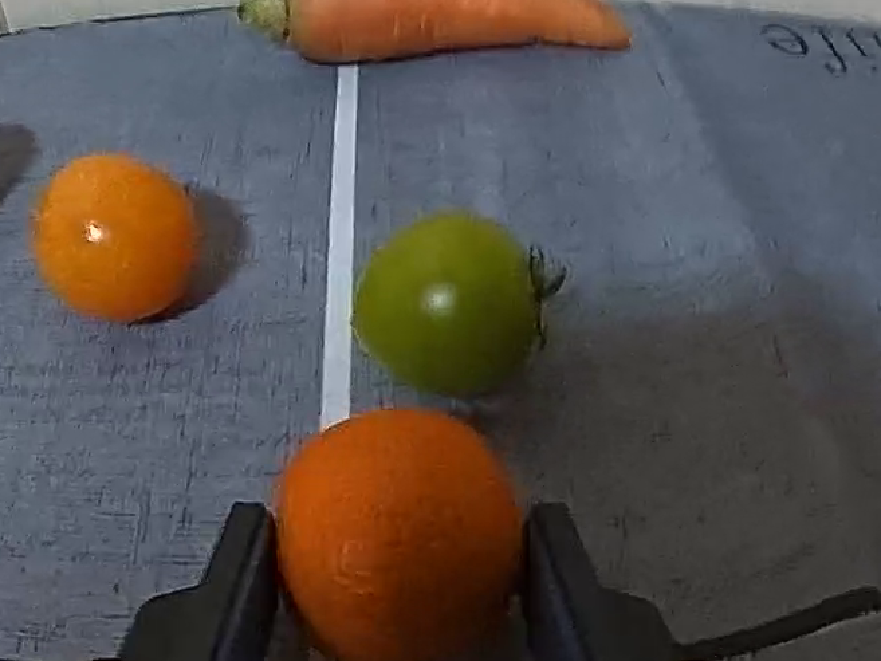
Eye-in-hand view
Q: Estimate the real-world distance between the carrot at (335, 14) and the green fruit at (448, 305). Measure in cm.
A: about 11.2 cm
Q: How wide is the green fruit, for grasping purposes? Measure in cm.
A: about 3.2 cm
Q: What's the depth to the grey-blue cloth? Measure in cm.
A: about 14.5 cm
